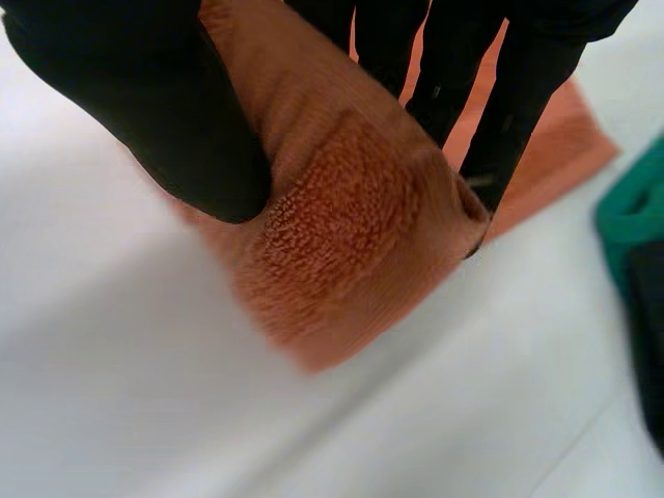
Tell me how far into the scene the point at (388, 458) sits, measured from the camera.
a) 114 millimetres b) 66 millimetres c) 199 millimetres
c)
Guess how far the point at (595, 61) is from the lens.
a) 148 millimetres b) 311 millimetres c) 656 millimetres
b)
From where this photo was taken, how far away is the point at (216, 280)?
a) 194 millimetres b) 404 millimetres c) 93 millimetres d) 45 millimetres
a)
distance camera the point at (500, 313)
a) 231 millimetres b) 26 millimetres c) 53 millimetres d) 111 millimetres
a)
Find out if the point at (458, 322) is farther than 90 millimetres from the camera
a) Yes b) No
a)
Depth to the point at (99, 406), please.
a) 775 millimetres b) 172 millimetres c) 365 millimetres d) 81 millimetres
b)
